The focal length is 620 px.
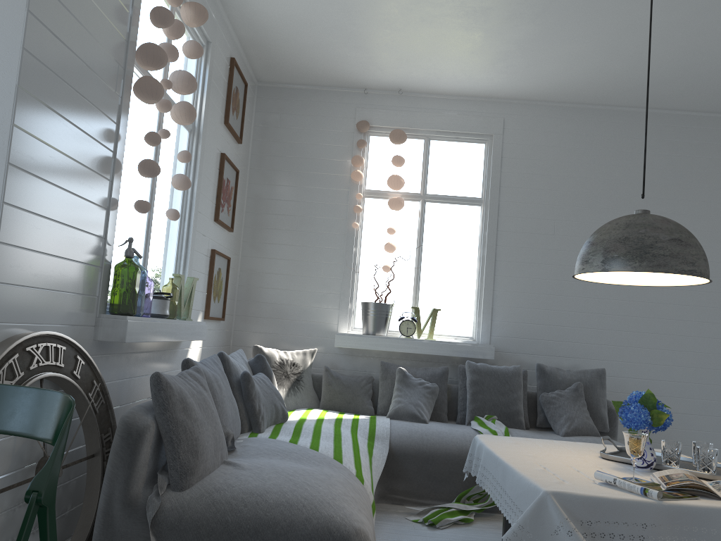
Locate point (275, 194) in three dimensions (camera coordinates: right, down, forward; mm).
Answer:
(-848, -877, 6241)

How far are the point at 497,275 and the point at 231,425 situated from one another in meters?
3.38

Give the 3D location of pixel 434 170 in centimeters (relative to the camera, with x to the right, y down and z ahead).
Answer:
(74, -113, 630)

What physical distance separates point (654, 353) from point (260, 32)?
468 cm

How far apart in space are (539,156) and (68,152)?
4.68m

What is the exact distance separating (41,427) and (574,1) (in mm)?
4294

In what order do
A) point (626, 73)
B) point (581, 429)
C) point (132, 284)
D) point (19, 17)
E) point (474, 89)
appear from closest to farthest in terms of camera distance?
point (19, 17) < point (581, 429) < point (626, 73) < point (474, 89) < point (132, 284)

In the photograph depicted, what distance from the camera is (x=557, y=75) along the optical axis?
561 centimetres

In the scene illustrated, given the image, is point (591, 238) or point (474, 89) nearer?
point (591, 238)

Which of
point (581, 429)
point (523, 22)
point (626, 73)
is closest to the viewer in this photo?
point (523, 22)

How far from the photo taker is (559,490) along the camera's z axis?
2.28 meters

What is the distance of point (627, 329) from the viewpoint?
6046 millimetres

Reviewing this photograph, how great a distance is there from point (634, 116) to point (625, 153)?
0.39 m

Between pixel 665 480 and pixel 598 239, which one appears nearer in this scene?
pixel 665 480

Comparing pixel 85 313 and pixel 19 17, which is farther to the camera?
pixel 85 313

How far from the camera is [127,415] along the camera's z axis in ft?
8.53

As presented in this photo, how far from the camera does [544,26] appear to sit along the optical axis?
15.7 ft

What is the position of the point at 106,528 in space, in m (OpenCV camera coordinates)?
(-1.02, 0.99, 2.52)

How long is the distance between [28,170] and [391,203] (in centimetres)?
395

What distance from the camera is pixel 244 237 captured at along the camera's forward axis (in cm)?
621

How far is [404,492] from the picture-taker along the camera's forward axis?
4.61 meters

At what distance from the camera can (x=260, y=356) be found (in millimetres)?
4598

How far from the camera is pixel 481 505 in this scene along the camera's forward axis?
442 centimetres
